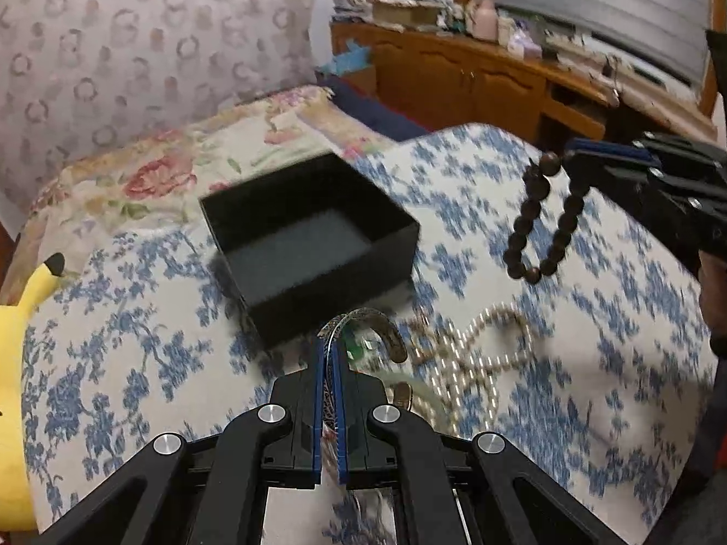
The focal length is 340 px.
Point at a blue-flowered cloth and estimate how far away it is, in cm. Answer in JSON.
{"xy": [142, 349], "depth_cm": 23.4}
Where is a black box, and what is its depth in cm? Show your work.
Location: (311, 241)
Edge pixels: (228, 276), (398, 205)
Size in the image = √((398 − 228)² + (276 − 205)²) = 184 px
Actual size ≈ 15.1 cm
Depth = focal length × actual size ÷ size in the image = 340 × 15.1 ÷ 184 = 27.9 cm
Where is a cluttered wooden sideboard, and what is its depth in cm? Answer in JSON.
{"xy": [442, 81], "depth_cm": 141.2}
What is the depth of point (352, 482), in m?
0.066
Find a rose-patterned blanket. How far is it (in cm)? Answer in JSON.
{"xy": [154, 182], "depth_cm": 96.2}
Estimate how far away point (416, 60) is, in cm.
147.3
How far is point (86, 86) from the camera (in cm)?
132.2
